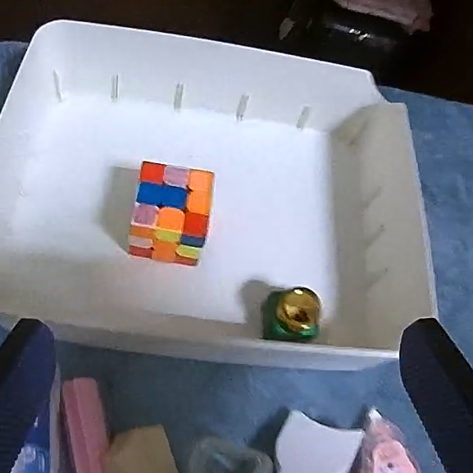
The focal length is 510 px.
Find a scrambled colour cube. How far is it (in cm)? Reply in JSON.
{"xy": [173, 199], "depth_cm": 34.1}
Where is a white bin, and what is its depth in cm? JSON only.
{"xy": [319, 192], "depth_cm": 43.0}
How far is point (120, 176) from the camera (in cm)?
40.2
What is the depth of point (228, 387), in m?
0.331
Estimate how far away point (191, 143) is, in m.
0.432
